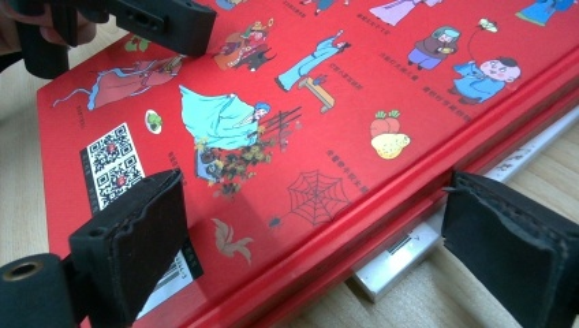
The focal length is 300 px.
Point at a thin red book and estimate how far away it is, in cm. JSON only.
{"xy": [344, 99], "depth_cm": 9.7}
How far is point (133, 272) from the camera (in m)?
0.062
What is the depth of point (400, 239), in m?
0.100
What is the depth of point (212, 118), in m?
0.107
